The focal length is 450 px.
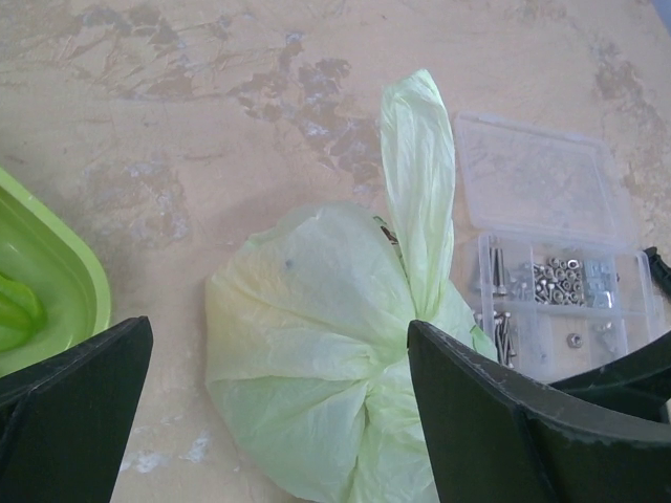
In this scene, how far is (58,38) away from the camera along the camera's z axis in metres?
0.367

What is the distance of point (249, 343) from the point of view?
11.18 inches

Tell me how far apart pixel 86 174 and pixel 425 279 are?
279 mm

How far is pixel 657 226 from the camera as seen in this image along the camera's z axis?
0.563 m

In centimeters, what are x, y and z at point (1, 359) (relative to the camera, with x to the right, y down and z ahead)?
(-23.5, 7.7, 29.7)

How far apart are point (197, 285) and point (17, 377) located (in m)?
0.277

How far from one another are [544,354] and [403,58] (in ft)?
1.113

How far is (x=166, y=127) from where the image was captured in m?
0.382

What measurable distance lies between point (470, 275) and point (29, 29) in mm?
454

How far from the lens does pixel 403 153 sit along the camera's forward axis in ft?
0.866

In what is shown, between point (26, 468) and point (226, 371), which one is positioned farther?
point (226, 371)

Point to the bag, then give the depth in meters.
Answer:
(321, 314), 0.272 meters

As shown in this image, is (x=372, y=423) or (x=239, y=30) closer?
(x=372, y=423)

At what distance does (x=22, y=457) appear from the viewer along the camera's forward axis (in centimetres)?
7.4

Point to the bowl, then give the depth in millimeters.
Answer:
(64, 246), 270 millimeters

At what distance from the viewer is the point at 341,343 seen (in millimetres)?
267

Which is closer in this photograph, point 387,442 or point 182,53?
point 387,442

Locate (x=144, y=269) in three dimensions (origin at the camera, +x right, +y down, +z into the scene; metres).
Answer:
(-0.153, 0.015, 0.349)

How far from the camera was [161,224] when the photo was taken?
0.362m
